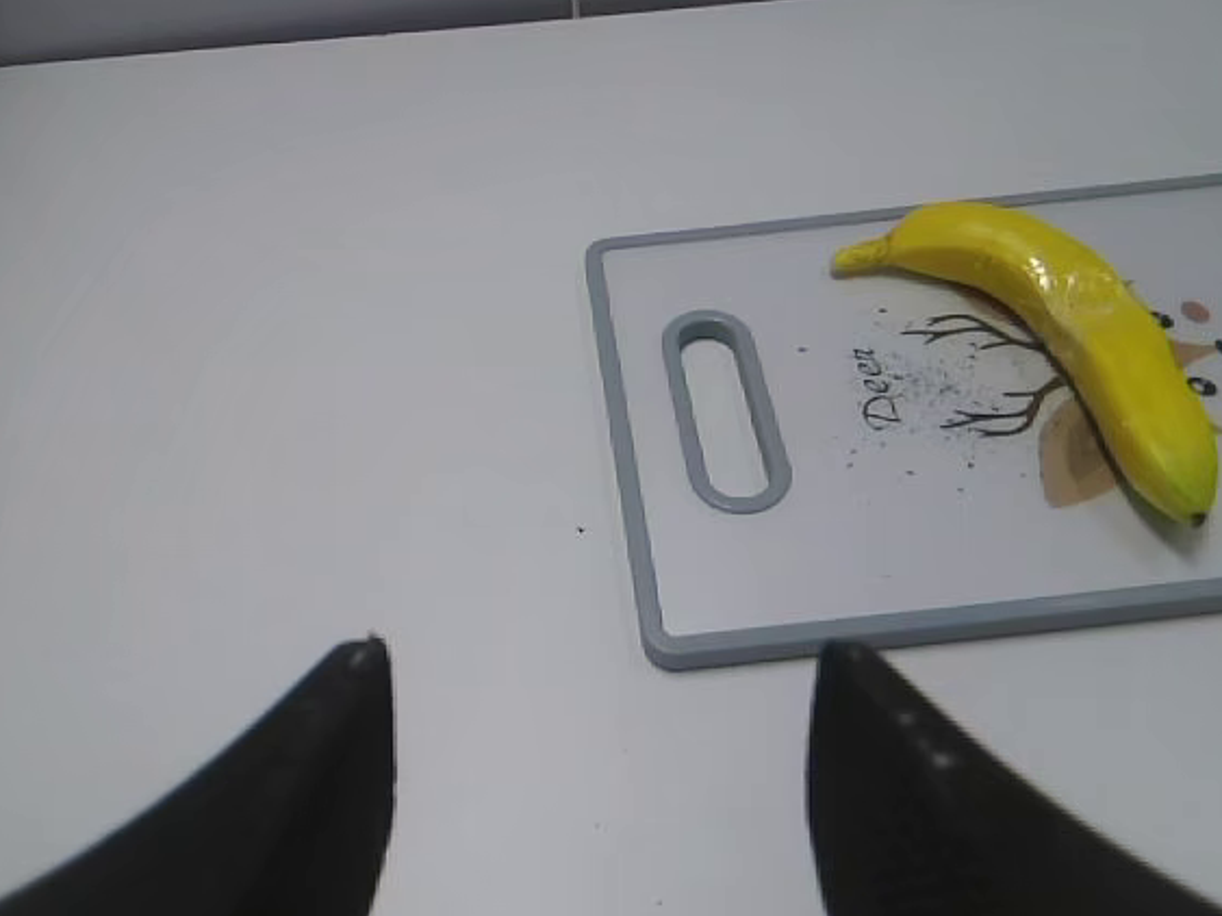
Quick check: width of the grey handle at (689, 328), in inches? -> ~1.6 in.
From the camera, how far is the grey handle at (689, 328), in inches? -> ~18.9 in.
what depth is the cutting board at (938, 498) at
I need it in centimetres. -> ~41.3 cm.
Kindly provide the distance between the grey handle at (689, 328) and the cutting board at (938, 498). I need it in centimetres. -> ~13.3 cm.
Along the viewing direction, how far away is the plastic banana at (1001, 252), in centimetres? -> ~45.9 cm.
